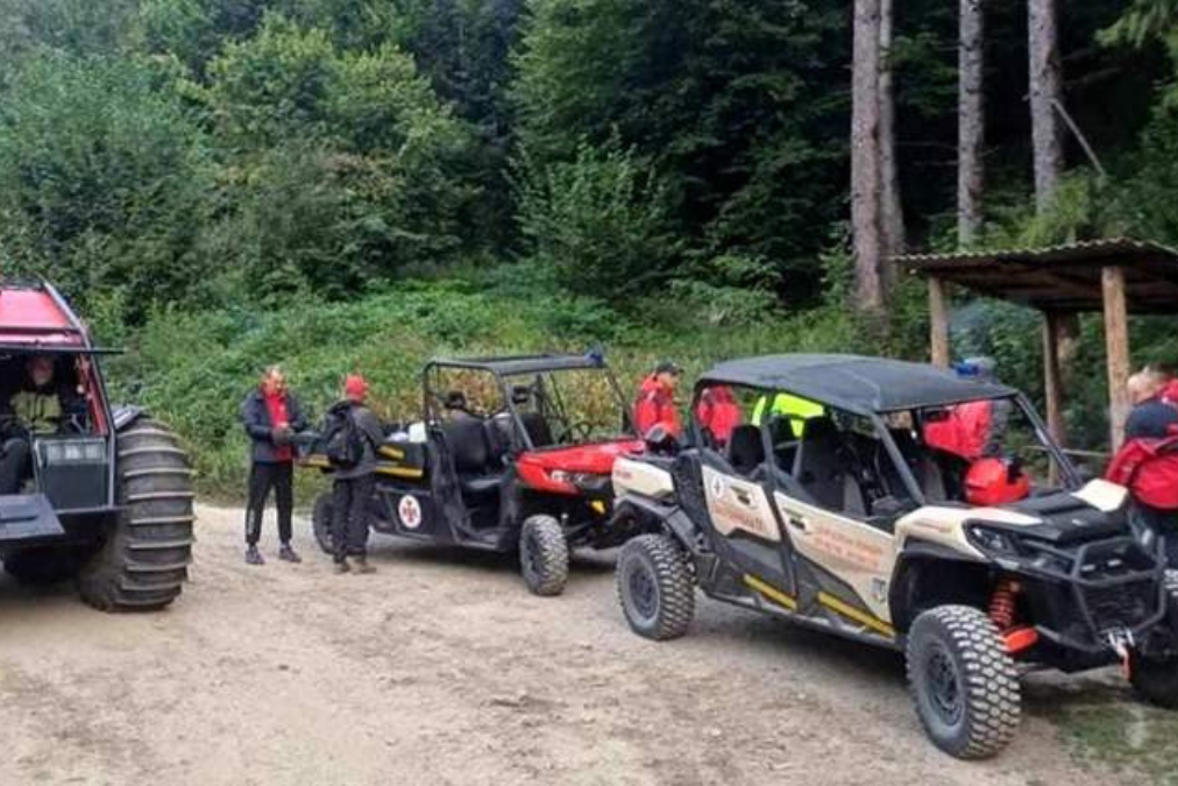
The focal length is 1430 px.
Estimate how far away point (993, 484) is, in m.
7.742
